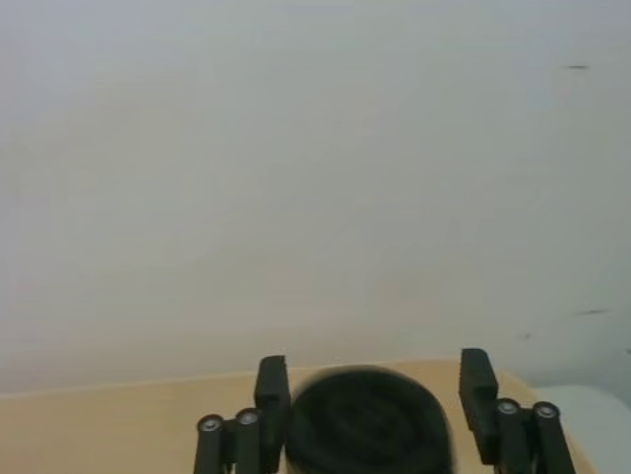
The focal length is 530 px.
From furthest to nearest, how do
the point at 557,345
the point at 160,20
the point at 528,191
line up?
the point at 557,345 → the point at 528,191 → the point at 160,20

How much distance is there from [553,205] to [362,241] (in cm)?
12.8

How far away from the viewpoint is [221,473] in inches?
5.27

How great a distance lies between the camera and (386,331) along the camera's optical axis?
1.204 feet

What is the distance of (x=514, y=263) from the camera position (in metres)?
0.352

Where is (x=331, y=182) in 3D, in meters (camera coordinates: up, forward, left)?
(0.032, 0.315, -0.010)

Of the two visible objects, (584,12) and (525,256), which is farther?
(525,256)

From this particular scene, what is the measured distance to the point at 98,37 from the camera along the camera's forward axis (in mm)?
270

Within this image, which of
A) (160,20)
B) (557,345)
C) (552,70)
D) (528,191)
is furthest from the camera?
(557,345)

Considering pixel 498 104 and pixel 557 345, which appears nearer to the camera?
pixel 498 104

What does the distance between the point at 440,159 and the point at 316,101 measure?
8.1cm

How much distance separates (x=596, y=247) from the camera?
0.355 metres

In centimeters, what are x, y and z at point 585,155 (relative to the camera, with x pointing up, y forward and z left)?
(5.1, 32.2, -17.0)

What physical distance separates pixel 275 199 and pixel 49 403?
0.160 meters

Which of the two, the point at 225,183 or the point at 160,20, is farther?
the point at 225,183

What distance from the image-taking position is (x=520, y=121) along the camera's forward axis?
1.008 feet

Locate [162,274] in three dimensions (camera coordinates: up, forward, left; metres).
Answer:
(-0.023, 0.331, 0.093)

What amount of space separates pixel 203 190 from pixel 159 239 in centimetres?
4.1

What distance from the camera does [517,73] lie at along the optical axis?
0.294 meters

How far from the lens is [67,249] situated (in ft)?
1.039

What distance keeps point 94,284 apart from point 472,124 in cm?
24.5

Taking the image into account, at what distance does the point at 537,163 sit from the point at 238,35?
0.191 meters

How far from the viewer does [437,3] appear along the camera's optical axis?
0.274 m
